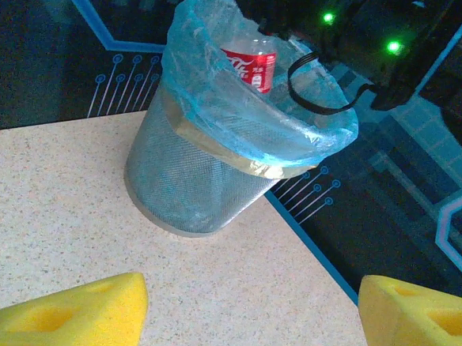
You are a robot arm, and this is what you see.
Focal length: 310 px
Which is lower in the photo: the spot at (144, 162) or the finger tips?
In the photo, the finger tips appear lower than the spot at (144, 162).

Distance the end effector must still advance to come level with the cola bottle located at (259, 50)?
Looks like 438 millimetres.

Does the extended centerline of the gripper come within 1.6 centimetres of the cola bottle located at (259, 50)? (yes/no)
No

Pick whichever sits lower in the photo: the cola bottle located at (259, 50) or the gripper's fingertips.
In the photo, the gripper's fingertips appear lower than the cola bottle located at (259, 50).

